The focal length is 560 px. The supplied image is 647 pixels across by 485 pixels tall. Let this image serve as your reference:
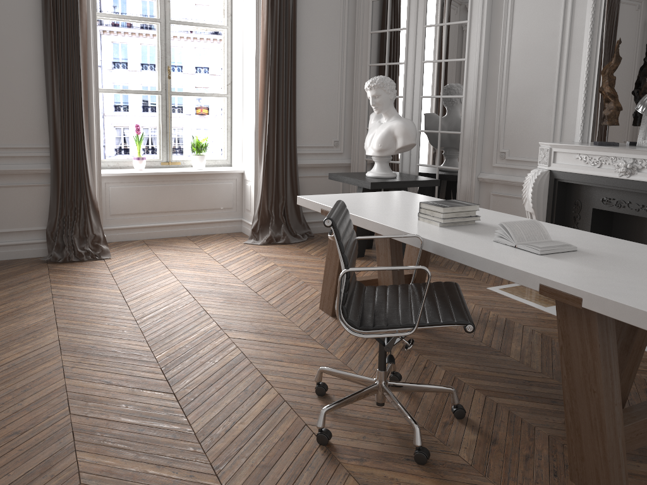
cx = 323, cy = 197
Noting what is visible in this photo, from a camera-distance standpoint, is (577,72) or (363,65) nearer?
(577,72)

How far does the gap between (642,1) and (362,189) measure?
2584mm

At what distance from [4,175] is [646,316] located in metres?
4.79

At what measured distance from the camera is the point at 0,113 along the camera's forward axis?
183 inches

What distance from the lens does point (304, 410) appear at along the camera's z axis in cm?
249

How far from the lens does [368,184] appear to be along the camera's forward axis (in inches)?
188

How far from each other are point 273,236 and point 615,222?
308 cm

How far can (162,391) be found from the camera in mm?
2621

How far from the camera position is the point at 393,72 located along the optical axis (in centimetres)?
569

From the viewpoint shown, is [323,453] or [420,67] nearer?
[323,453]

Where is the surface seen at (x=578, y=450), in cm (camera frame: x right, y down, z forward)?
(92, 92, 202)

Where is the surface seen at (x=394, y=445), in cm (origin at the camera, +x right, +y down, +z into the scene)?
(29, 100, 225)

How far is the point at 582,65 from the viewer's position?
437cm

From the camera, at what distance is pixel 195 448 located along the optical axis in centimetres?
219

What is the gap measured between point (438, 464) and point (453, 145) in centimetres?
356

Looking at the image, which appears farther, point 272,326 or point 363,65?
point 363,65

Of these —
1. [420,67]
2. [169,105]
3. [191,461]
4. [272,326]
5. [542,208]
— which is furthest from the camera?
[169,105]

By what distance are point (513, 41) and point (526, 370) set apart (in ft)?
9.72

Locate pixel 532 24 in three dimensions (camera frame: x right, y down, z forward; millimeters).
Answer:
(1749, -1439, 4663)

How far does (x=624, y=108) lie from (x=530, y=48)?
99cm

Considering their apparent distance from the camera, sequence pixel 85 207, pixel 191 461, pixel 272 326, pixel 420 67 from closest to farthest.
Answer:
pixel 191 461 < pixel 272 326 < pixel 85 207 < pixel 420 67

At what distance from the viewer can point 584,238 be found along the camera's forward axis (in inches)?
107

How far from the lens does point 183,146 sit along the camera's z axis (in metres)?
8.90
